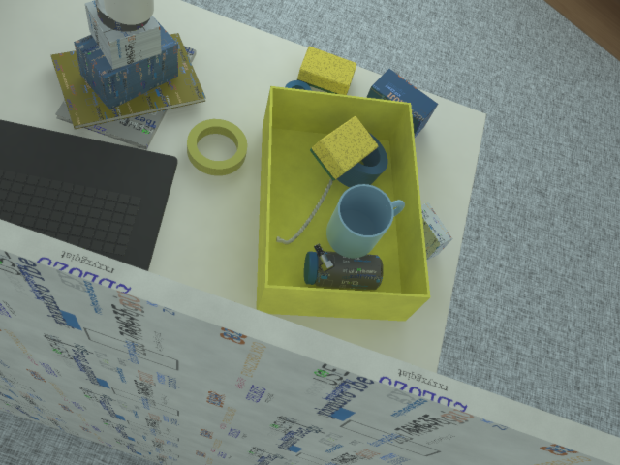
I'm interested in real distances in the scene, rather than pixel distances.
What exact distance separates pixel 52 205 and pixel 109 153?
0.136 metres

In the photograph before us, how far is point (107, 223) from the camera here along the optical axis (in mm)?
1010

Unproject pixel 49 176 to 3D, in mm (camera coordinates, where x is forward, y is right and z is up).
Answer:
(1028, -441, 94)

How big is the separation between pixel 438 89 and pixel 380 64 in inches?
8.95

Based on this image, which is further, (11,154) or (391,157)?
(391,157)

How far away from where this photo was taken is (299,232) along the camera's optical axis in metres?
1.076

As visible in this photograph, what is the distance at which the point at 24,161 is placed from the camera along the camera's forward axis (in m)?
1.032

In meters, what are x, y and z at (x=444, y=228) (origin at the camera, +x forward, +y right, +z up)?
(1.065, 0.237, 0.008)

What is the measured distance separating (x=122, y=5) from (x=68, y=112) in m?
0.264

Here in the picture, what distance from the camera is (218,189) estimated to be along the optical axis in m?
1.093

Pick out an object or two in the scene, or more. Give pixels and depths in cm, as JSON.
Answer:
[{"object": "mug", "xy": [361, 218], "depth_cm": 103.6}, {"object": "sponge", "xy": [326, 72], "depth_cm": 121.4}, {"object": "jar", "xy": [344, 271], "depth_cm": 100.2}]

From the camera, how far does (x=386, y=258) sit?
1093 millimetres

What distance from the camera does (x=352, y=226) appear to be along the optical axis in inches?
40.51

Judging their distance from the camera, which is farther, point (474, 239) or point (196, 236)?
point (474, 239)

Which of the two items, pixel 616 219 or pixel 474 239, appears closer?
pixel 474 239

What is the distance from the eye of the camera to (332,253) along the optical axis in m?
1.017

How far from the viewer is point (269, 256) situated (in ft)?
3.449

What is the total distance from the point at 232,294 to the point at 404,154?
403 mm
